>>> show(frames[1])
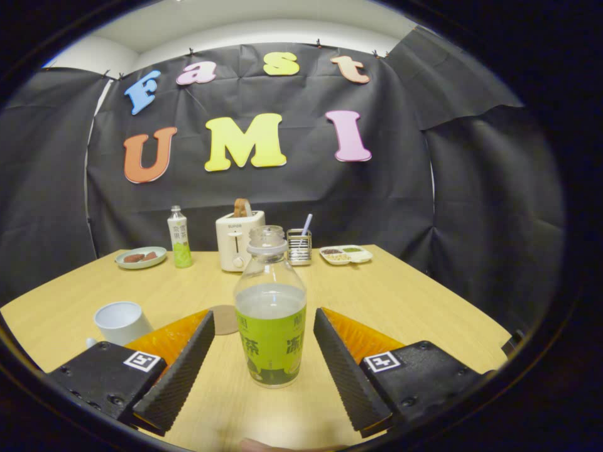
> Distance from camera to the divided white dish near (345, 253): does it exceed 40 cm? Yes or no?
yes
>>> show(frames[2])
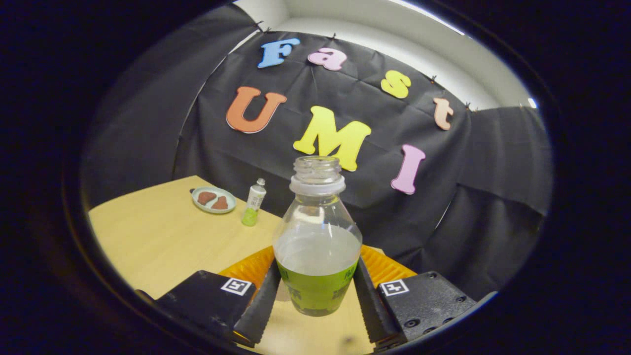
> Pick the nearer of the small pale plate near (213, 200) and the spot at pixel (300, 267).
the spot at pixel (300, 267)
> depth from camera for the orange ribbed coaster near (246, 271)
8.6 cm
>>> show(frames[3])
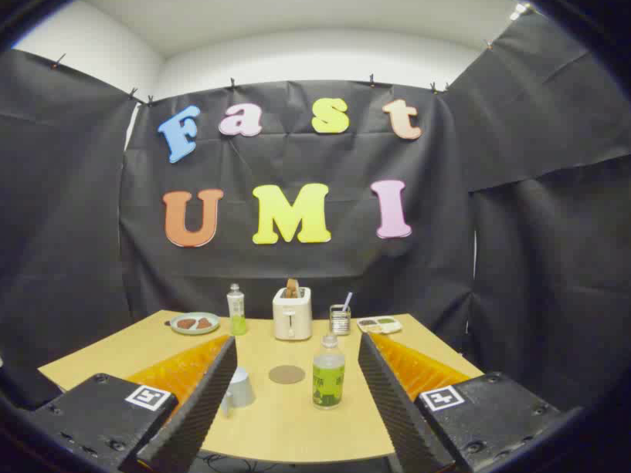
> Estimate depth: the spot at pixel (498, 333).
80.7 cm
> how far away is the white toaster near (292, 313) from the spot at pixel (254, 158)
81.6 cm
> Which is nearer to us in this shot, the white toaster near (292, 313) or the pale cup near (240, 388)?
the pale cup
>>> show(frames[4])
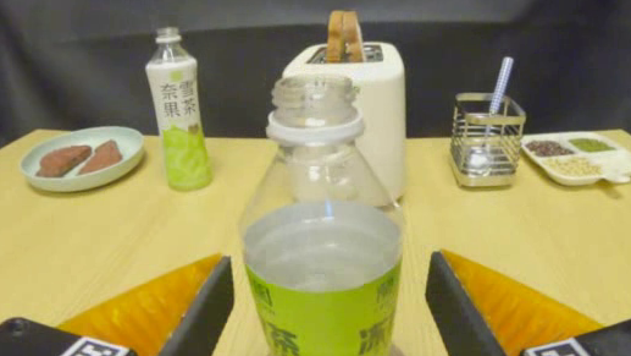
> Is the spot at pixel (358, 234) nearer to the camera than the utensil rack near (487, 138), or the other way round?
the spot at pixel (358, 234)
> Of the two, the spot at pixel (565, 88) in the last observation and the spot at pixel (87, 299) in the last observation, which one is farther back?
the spot at pixel (565, 88) in the last observation
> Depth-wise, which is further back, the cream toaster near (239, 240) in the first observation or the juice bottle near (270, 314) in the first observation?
the cream toaster
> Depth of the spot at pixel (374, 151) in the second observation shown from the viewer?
79.3 cm
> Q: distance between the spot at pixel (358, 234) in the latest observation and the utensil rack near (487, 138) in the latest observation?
35.4 cm
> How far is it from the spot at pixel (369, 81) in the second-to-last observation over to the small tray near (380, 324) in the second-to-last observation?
144.8 cm
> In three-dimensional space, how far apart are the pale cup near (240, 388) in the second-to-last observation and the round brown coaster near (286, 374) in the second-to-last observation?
18.3 cm
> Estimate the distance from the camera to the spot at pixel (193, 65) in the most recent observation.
41.5 cm
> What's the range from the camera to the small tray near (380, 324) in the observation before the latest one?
83.5 cm
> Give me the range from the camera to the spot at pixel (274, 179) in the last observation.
14.4 cm
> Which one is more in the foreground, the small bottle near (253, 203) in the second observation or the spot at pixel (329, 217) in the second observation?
the spot at pixel (329, 217) in the second observation
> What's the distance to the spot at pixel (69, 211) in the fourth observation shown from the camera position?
42.4 cm
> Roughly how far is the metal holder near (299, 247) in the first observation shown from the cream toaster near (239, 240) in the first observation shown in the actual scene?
17.8 cm
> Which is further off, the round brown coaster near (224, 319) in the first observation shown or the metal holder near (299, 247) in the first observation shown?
the metal holder
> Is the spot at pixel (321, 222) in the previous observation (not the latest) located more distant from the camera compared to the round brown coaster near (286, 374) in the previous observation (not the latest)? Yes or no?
yes
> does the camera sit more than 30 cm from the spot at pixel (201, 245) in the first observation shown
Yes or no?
yes
